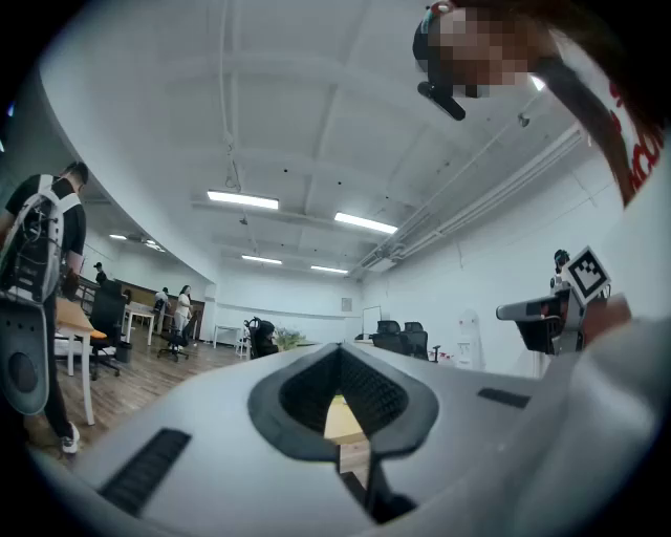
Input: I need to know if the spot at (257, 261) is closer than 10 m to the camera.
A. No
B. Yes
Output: B.
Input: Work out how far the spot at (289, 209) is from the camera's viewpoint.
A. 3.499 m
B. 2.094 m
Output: A.
